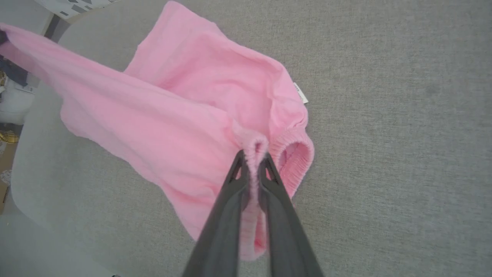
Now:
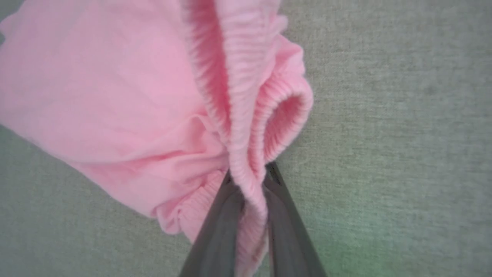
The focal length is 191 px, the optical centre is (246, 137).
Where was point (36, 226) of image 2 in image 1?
[139, 203]
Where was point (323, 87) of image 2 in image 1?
[342, 131]
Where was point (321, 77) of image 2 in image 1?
[341, 125]
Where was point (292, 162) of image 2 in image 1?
[322, 173]
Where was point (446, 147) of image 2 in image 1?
[412, 170]
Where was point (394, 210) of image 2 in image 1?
[380, 204]
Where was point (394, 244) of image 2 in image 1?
[379, 224]
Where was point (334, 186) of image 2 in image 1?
[345, 188]
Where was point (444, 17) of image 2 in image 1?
[417, 96]
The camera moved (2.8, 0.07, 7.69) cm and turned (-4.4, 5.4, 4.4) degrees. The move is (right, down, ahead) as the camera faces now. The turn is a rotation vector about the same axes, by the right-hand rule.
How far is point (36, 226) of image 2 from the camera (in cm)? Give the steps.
Match in image 1: (139, 203)
Lens distortion: too large to triangulate
Depth ≈ 15.0 cm
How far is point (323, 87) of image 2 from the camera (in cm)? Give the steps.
Match in image 1: (342, 131)
Lens distortion: small
Without the rotation = (342, 131) rotated by (4.4, -5.4, -4.4) degrees = (320, 110)
Parallax in y = 110 - 87 = 23 px
Pixels from centre = 110 - 137 = -27 px
Depth = (focal length · move down - pixels from centre · move ahead) / parallax = (191 · 0.07 - (-27) · 7.69) / 23 = (13.37 - (-207.63)) / 23 = 221 / 23 = 9.6 cm
